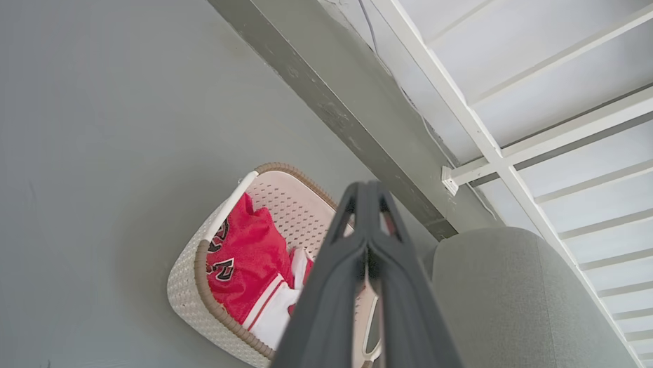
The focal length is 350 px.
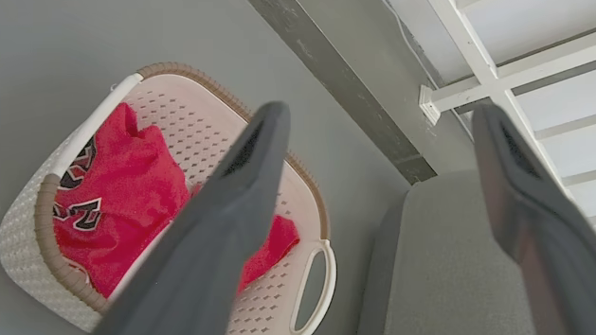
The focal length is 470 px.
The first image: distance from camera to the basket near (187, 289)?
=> 14.8 inches
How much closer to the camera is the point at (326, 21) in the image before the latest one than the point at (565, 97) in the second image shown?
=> 9.7 inches
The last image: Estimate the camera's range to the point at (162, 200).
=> 18.1 inches
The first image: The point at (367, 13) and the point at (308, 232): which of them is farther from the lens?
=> the point at (367, 13)
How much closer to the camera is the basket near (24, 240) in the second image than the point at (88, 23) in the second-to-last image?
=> 5.0 inches
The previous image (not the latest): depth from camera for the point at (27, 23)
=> 17.5 inches
